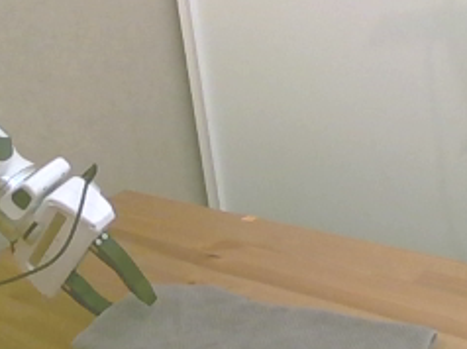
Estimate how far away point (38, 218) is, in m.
0.92
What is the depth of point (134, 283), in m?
0.91
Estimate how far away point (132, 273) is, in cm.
91.4
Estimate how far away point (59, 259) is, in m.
0.95
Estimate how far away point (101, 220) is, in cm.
88.5
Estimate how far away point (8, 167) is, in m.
0.93
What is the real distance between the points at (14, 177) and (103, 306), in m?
0.20
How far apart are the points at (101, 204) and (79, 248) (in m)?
0.07
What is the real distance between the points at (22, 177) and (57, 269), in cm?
12.5
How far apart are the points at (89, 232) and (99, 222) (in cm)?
2.0
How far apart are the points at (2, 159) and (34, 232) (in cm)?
10.8
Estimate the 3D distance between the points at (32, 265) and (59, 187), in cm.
15.9
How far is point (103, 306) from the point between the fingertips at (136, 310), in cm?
5.3
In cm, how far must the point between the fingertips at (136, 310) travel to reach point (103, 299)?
5.8
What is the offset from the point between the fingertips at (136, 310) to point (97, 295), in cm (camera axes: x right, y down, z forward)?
-5.4, -1.1, 3.3
